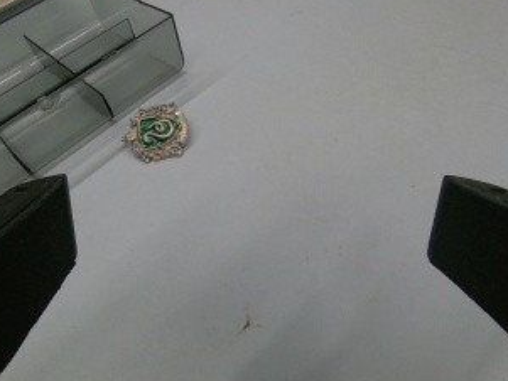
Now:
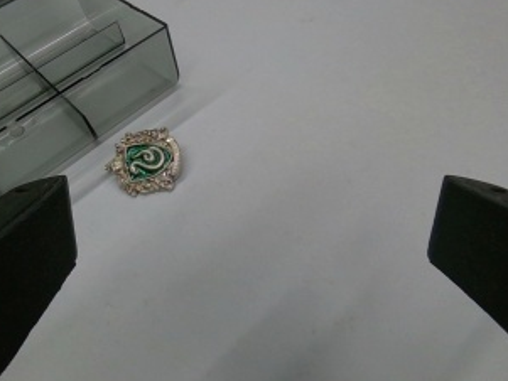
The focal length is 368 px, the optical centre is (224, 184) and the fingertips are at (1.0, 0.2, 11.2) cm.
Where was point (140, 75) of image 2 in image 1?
[149, 64]
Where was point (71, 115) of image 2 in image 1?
[89, 99]
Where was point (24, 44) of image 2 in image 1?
[46, 43]
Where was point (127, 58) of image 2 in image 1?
[136, 47]
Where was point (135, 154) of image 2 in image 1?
[148, 125]
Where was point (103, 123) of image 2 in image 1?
[118, 104]
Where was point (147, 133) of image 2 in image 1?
[158, 108]
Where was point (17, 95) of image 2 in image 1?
[40, 85]
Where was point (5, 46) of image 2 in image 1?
[29, 45]
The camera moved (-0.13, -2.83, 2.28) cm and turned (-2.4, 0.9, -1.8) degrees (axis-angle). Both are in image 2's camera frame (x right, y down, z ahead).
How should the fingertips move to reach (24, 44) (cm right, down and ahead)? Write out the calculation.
Match in image 1: (46, 43)
Lens distortion: small
Corrected for the turn = (46, 43) rotated by (2.4, -0.9, 1.8) degrees = (40, 18)
Shift in y = 18 - 44 = -26 px
Pixels from centre = 18 - 184 = -166 px
Depth = (focal length · move down - pixels from centre · move ahead) / shift = (368 · (-2.83) - (-166) · 2.28) / (-26) = (-1041.44 - (-378.48)) / (-26) = -662.96 / (-26) = 25.5 cm
Right of the camera ≈ -14.0 cm
Down from the camera ≈ -9.8 cm
From the fingertips = (right, down, depth) - fingertips = (-14.0, -9.8, 25.5) - (1.0, 0.2, 11.2) = (-15.0, -10.0, 14.3) cm
Would the fingertips close on that exact spot? no
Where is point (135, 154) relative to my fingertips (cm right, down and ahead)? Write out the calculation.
Match in image 1: (148, 125)
Lens distortion: small
Corrected for the turn = (148, 125) rotated by (2.4, -0.9, 1.8) degrees = (143, 106)
Shift in y = 106 - 154 = -48 px
Pixels from centre = 106 - 184 = -78 px
Depth = (focal length · move down - pixels from centre · move ahead) / shift = (368 · (-2.83) - (-78) · 2.28) / (-48) = (-1041.44 - (-177.84)) / (-48) = -863.6 / (-48) = 18.0 cm
Right of the camera = (x - centre x) · depth / focal length = (135 - 224) · 18.0 / 368 = -4.4 cm
Down from the camera = (y - centre y) · depth / focal length = (154 - 184) · 18.0 / 368 = -1.5 cm
From the fingertips = (right, down, depth) - fingertips = (-4.4, -1.5, 18.0) - (1.0, 0.2, 11.2) = (-5.4, -1.7, 6.8) cm
Would the fingertips close on that exact spot? no
